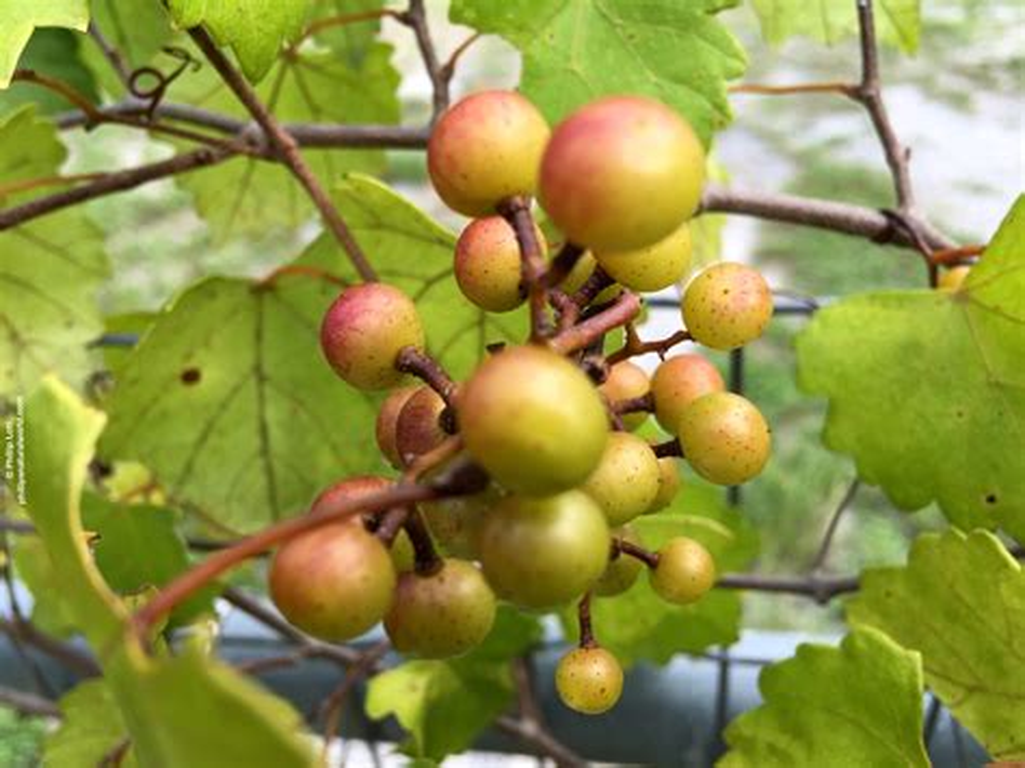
Q: Estimate the distance from the camera to the unripe green grape @ 621,174. Reply in plain English.
A: It's roughly 178mm from the lens.
Q: Estimate the distance from the camera to the green grape @ 533,420. Reply in plain English.
A: It's roughly 173mm from the lens.
Q: Estimate the distance from the camera to the small unripe berry @ 370,334. Reply in plain English.
A: It's roughly 221mm from the lens.
Q: Estimate the distance from the camera to the spot at 649,265. Reply in plain English.
A: It's roughly 221mm from the lens.
Q: Estimate the distance from the camera to the spot at 924,602. Reply in plain English.
A: It's roughly 280mm from the lens.
Q: Estimate the distance from the camera to the spot at 731,282. Reply in plain English.
A: It's roughly 229mm from the lens.
Q: Can you tell how far the spot at 984,299 is from the camera? Reply in plain English.
A: 296mm or so.
Q: How far off is the green grape @ 533,420 from the small unripe berry @ 370,334? Reply in plain English.
A: approx 51mm
